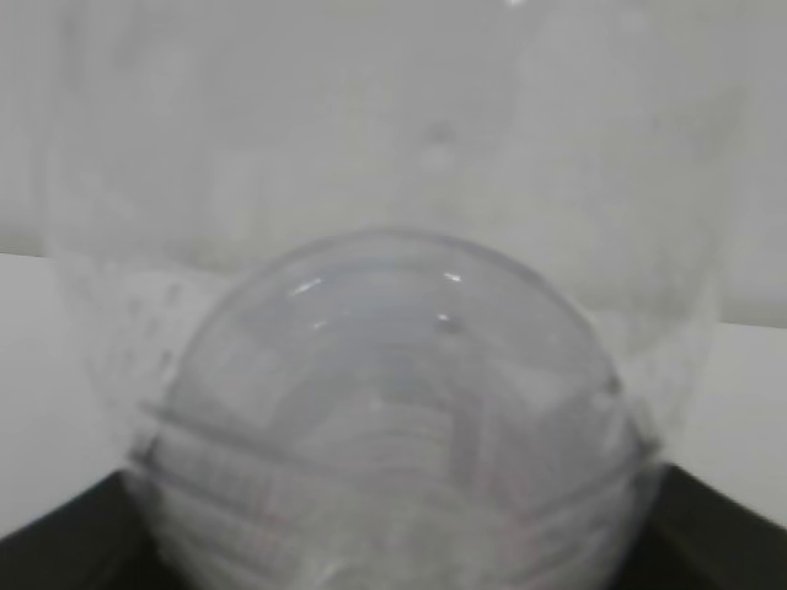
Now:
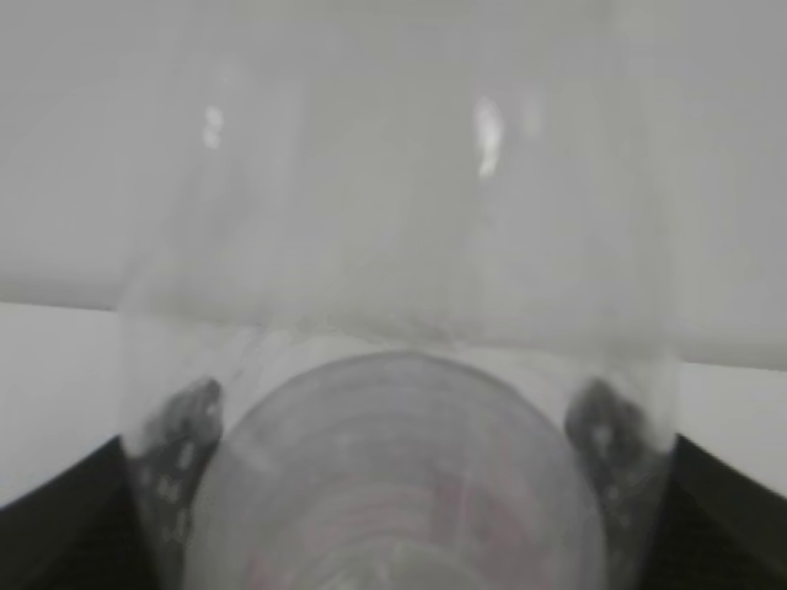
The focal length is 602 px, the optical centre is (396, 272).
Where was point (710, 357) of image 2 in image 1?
[726, 315]
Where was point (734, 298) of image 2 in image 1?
[755, 251]
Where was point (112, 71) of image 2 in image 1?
out of view
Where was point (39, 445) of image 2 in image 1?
[11, 396]
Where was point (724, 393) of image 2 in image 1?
[742, 352]
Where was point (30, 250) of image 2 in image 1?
[5, 194]
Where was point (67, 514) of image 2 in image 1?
on the gripper
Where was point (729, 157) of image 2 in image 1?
[760, 91]
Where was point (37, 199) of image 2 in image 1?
[11, 136]
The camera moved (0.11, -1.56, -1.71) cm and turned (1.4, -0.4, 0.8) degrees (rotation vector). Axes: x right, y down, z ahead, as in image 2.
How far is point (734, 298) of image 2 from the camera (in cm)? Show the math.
Match in image 1: (755, 251)
Lens distortion: small
Corrected for the turn = (755, 251) rotated by (-1.4, 0.4, -0.8) degrees = (760, 261)
Shift in y = 261 − 298 = -37 px
Pixels from centre = 261 − 272 = -11 px
Depth = (focal length × move down − pixels from centre × move ahead) / shift = (602 × (-1.56) − (-11) × (-1.71)) / (-37) = (-939.12 − 18.81) / (-37) = -957.93 / (-37) = 25.9 cm
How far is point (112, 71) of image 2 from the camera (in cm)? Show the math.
Match in image 1: out of view, so can't triangulate
Estimated depth ≈ 22.9 cm
